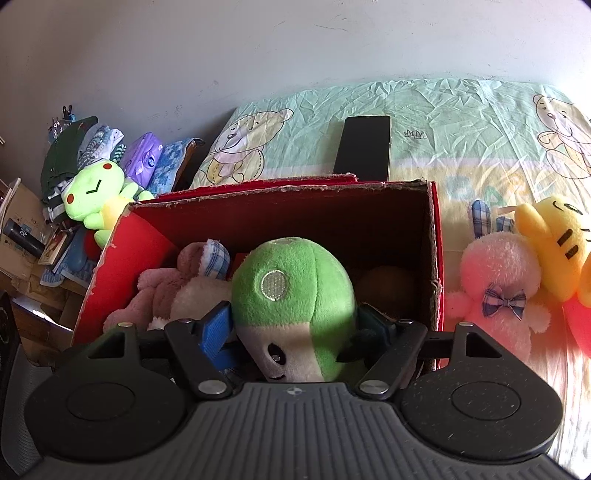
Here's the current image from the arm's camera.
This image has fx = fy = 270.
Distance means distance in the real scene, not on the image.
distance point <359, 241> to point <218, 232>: 5.3 in
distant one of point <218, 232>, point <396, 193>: point <218, 232>
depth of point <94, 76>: 19.6 in
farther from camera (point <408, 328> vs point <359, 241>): point <359, 241>
